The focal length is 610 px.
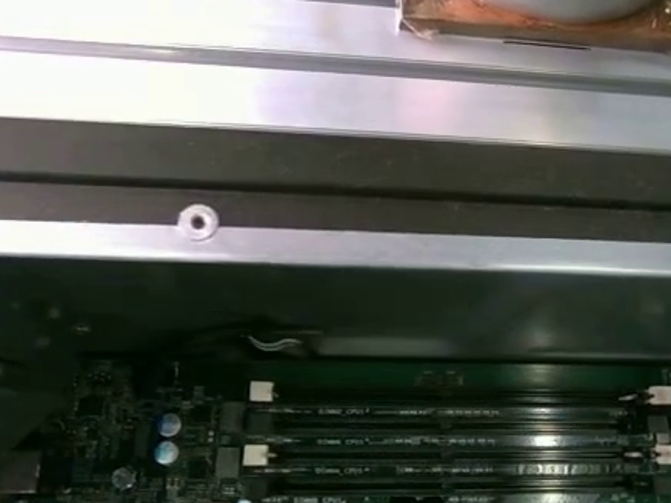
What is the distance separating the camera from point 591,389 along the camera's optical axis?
22.2cm

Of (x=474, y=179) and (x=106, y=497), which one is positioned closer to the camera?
(x=474, y=179)

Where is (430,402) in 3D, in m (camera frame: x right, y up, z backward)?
(0.035, -0.055, -0.220)

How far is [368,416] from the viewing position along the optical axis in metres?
0.22

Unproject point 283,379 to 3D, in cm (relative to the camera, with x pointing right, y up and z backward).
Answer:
(-1.8, -4.6, -22.2)

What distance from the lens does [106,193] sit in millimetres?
83

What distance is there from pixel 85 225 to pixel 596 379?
20.1 centimetres

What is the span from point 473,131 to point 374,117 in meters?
0.05

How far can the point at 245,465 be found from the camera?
19.5 cm

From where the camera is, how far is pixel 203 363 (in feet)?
0.73

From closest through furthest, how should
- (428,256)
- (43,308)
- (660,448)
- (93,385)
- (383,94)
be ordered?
1. (428,256)
2. (43,308)
3. (660,448)
4. (93,385)
5. (383,94)

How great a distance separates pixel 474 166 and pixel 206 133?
0.120 ft

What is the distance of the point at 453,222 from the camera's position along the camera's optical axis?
83mm

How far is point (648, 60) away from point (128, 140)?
0.29 m

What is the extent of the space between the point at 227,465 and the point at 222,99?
6.32 inches

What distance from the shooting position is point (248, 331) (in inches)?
7.51

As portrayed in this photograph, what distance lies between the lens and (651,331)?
0.583 ft

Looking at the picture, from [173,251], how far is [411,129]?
21.5 cm

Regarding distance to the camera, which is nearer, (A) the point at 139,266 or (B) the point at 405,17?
(A) the point at 139,266

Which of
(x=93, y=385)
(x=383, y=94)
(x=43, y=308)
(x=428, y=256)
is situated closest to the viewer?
(x=428, y=256)

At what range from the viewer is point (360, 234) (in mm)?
82

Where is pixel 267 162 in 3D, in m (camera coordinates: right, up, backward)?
(-0.009, 0.012, -0.083)

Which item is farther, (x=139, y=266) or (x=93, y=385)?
(x=93, y=385)
